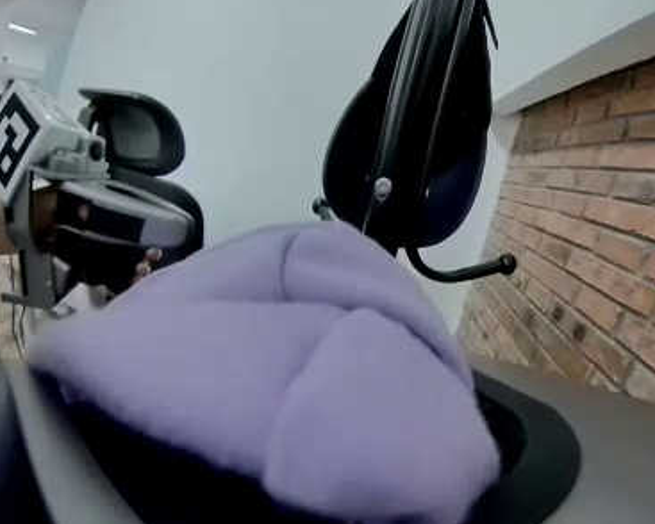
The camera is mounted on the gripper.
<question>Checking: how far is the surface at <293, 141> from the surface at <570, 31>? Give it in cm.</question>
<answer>Close to 98.8 cm.</answer>
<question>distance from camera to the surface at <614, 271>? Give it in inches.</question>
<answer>Approximately 11.4 in.</answer>
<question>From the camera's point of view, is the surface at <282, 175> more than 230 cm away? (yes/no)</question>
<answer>No</answer>
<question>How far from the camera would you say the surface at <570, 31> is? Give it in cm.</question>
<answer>Roughly 24.5 cm from the viewpoint.</answer>
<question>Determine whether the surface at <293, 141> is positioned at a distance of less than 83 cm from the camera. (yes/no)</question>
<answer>No</answer>
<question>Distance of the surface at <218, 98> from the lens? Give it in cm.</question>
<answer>106.9 cm from the camera.</answer>
